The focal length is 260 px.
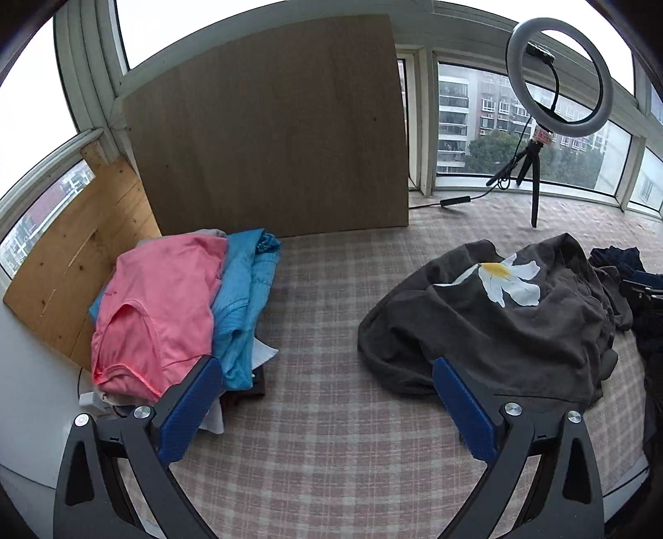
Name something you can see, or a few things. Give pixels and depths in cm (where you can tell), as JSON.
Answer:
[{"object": "crumpled grey sweatshirt", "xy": [497, 331], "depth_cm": 26.3}, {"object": "ring-light tripod", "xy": [533, 182]}]

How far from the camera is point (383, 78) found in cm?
30.6

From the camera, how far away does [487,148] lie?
0.473 meters

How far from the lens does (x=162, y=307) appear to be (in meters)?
0.237

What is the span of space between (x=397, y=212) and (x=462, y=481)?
0.441m

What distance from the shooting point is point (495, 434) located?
0.179ft

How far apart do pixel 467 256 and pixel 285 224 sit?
0.338 m

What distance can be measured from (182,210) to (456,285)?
533mm

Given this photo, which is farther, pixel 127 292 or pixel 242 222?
pixel 242 222

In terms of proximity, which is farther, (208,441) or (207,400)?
(208,441)

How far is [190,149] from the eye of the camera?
0.389m

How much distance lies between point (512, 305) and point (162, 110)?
68.5 centimetres

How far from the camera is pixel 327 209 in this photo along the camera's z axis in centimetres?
46.1

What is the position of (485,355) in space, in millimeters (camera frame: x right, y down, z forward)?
(184, 86, 249)

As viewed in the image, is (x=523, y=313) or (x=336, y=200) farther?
(x=336, y=200)

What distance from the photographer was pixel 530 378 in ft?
0.740

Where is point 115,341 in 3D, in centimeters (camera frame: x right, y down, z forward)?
(-27.4, 7.7, 23.8)

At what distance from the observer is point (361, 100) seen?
1.100 ft
